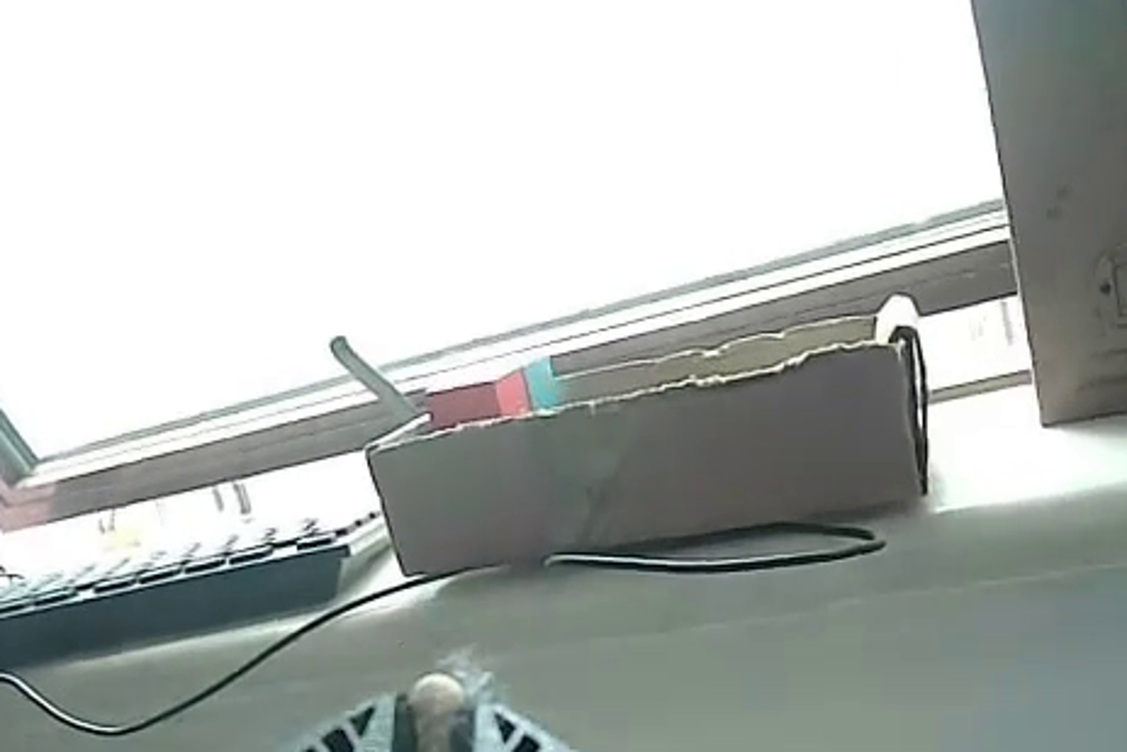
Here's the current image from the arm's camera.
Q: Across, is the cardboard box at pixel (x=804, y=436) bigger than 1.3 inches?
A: yes
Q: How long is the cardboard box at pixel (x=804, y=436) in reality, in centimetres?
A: That's around 18.1 centimetres.
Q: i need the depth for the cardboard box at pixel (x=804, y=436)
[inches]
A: 13.4 inches from the camera.
